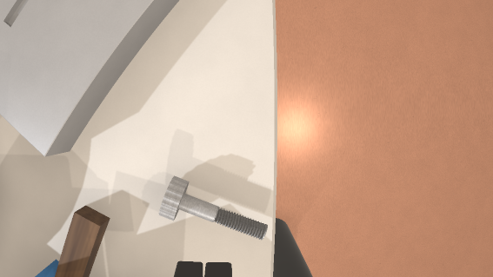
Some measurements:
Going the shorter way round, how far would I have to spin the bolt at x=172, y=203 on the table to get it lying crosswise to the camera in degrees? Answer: 21 deg
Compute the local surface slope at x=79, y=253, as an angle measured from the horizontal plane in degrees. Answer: 0 deg
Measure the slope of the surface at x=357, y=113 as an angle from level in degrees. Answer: 0 deg
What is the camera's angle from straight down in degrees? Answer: 4 deg
